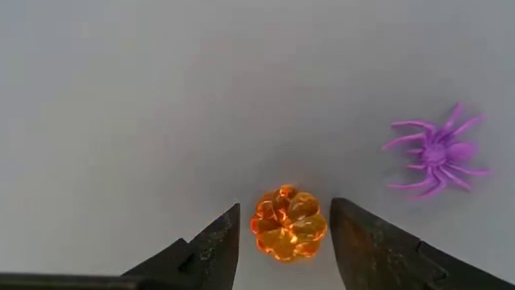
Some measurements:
If the arm picks up the purple spider and sets it down on the translucent orange pumpkin, is its sideways motion in the image rightward?
=> no
After the translucent orange pumpkin and the purple spider trade places, the translucent orange pumpkin ends up on which side of where it started in the image, left or right?
=> right
